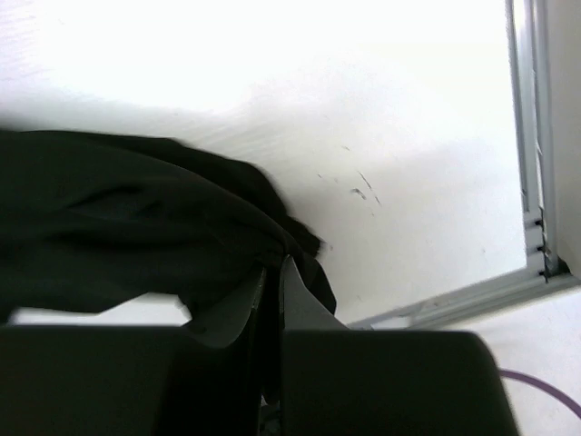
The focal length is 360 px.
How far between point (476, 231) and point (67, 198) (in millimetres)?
339

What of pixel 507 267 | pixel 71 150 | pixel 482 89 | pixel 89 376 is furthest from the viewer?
pixel 507 267

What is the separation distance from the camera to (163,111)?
267 mm

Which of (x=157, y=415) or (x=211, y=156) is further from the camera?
(x=211, y=156)

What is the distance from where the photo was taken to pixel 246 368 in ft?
0.210

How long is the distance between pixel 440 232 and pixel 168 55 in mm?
269

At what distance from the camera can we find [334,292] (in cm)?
33.3

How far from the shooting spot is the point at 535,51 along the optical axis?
0.285 m

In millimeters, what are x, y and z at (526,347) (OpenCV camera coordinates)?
(249, 131, 372)

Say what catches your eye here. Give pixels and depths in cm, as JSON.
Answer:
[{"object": "metal rail", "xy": [472, 301], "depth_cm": 36.2}]

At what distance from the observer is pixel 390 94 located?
0.280 m

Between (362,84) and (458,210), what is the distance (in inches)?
5.61

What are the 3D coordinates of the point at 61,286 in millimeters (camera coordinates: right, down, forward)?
(-179, 49, 275)

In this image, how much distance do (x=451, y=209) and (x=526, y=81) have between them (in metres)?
0.120

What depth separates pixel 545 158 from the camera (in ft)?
1.045

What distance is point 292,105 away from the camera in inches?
10.83

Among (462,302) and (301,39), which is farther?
(462,302)

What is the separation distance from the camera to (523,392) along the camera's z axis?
392mm
